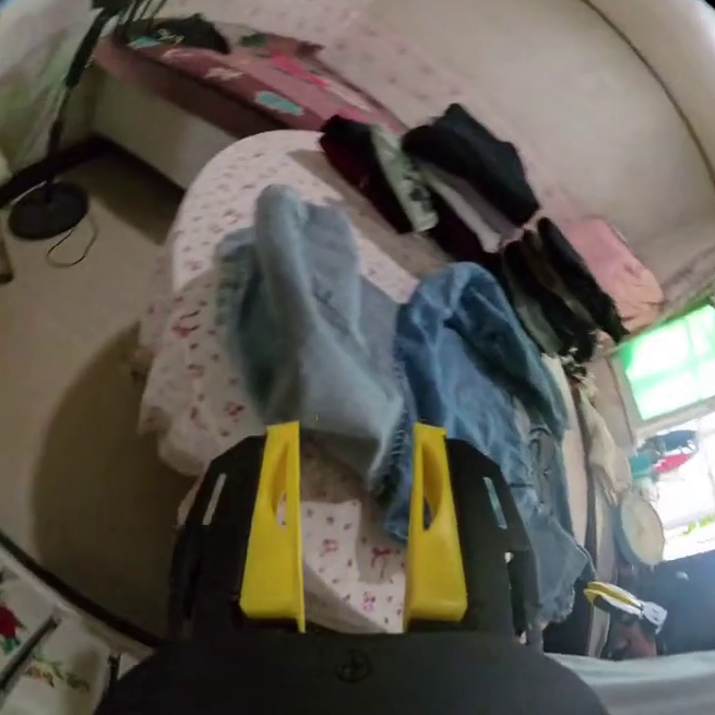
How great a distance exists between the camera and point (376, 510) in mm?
256

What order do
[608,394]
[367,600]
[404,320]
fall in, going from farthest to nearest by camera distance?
1. [608,394]
2. [404,320]
3. [367,600]

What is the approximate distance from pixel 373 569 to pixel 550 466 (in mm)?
534

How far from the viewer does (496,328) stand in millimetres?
510

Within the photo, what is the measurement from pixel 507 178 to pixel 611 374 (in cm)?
177.3

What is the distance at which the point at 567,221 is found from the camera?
2.05 m

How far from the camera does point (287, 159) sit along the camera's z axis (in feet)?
1.63

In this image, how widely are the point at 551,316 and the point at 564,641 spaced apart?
851 mm

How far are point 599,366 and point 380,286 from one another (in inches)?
75.36

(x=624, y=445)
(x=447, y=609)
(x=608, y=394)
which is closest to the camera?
(x=447, y=609)

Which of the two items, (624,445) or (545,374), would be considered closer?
(545,374)

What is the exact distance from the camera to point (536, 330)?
73.7 centimetres

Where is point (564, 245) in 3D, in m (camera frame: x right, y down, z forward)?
(0.537, -0.324, 0.692)

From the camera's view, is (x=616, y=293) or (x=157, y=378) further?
(x=616, y=293)

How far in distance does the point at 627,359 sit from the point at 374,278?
2.14m

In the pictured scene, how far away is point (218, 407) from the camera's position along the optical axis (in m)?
0.23

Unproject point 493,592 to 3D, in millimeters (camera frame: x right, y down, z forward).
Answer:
(33, 53, 53)

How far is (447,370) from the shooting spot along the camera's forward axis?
0.43m

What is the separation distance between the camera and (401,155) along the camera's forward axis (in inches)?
20.17

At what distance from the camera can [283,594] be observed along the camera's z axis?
0.05m

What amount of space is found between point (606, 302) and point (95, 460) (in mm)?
1447

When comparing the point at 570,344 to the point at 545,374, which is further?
the point at 570,344

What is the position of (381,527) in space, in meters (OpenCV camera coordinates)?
(0.023, 0.155, 0.251)
